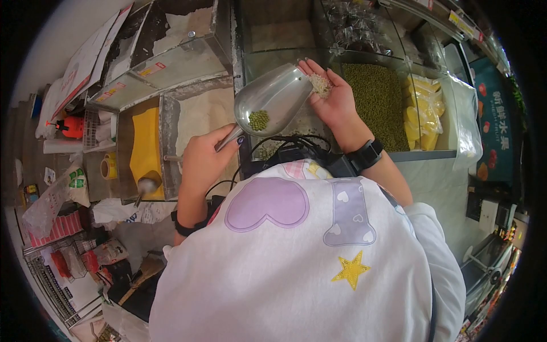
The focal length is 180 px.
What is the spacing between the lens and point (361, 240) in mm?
128

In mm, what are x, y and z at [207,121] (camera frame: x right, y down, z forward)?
(-223, -190, 618)

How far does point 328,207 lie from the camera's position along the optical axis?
0.513ft

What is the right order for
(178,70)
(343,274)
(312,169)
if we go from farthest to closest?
(178,70)
(312,169)
(343,274)

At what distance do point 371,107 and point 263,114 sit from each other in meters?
0.43

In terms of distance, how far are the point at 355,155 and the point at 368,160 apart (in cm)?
2.4

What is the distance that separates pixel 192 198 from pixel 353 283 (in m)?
0.23

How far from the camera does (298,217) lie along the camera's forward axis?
155 millimetres

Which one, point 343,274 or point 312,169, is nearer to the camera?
point 343,274

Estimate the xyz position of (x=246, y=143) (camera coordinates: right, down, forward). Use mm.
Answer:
(-53, -76, 465)

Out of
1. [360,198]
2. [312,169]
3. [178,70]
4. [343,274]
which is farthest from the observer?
[178,70]

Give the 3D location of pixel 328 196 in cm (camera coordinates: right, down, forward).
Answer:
(6.0, 2.3, 16.1)

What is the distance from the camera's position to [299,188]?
0.17 meters

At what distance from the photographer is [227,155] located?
0.25 m

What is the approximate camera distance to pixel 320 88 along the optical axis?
28.7 centimetres

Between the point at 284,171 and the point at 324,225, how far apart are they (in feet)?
0.30

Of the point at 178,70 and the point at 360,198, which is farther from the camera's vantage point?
the point at 178,70

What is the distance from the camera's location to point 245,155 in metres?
0.47

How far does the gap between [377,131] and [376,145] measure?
0.37 metres

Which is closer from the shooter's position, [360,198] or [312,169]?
[360,198]

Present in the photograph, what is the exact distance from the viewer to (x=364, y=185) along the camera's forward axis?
0.536ft

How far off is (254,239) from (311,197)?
0.214 ft

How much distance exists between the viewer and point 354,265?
0.12m
